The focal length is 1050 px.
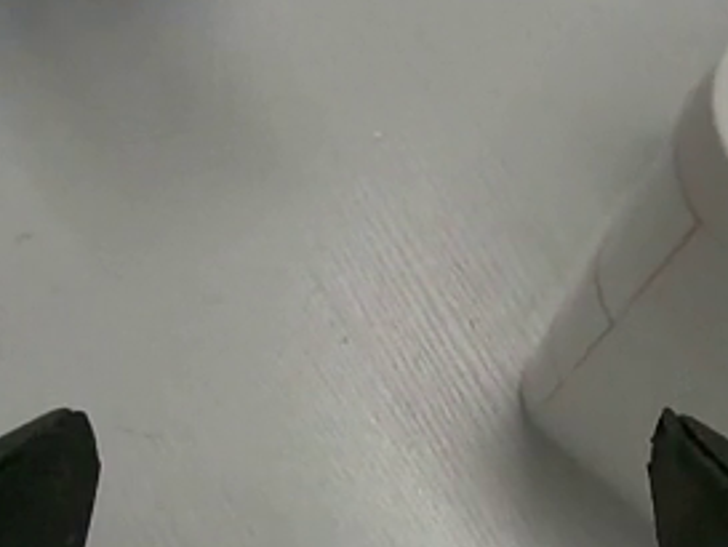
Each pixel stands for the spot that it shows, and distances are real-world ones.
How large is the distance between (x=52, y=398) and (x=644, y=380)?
0.243 metres

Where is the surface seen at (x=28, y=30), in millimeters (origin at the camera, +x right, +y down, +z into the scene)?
(-146, -105, 467)

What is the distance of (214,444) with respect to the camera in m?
0.411

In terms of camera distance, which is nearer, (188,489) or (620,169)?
(188,489)

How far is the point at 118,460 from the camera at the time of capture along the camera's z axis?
0.410 m

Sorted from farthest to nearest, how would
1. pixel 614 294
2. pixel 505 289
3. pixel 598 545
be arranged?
pixel 505 289
pixel 598 545
pixel 614 294

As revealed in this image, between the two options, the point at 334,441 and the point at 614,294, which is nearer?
the point at 614,294

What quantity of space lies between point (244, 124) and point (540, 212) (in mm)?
131

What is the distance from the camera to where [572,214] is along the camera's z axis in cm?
43.7

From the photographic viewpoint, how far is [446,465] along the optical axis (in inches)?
16.02

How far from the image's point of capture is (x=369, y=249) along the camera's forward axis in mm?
434

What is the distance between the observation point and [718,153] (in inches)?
6.84

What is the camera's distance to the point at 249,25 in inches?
18.35

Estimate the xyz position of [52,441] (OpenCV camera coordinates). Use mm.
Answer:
(-40, 22, 135)

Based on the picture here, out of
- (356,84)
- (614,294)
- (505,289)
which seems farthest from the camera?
(356,84)

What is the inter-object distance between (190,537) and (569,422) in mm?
151

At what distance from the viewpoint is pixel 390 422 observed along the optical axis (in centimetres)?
41.2

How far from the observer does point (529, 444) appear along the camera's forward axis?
409 millimetres

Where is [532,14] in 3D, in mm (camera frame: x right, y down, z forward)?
(75, -114, 466)

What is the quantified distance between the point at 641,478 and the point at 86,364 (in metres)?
0.220

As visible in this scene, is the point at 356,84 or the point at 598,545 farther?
the point at 356,84

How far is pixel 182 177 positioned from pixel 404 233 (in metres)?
0.096

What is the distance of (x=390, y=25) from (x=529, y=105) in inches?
2.79
